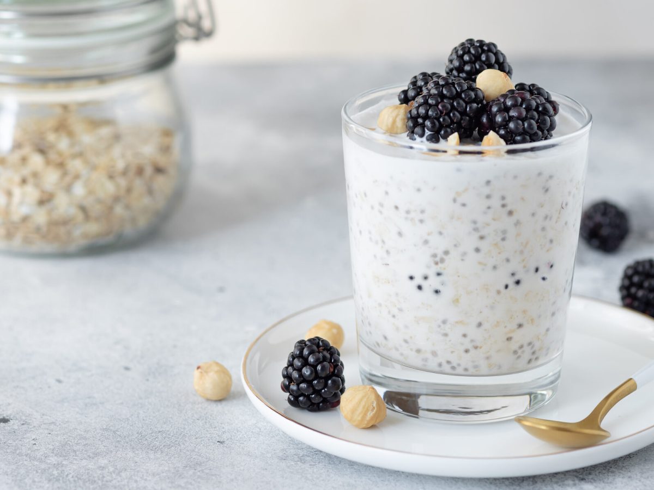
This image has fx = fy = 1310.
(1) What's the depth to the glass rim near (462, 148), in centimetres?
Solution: 40.1 cm
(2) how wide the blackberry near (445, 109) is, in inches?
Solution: 0.8 in
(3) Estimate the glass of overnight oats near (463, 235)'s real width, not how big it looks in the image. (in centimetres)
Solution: 7.2 cm
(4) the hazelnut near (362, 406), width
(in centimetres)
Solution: 1.4 cm
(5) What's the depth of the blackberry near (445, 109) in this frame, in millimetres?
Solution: 405 mm
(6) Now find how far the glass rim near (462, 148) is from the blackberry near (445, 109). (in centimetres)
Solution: 1.4 cm
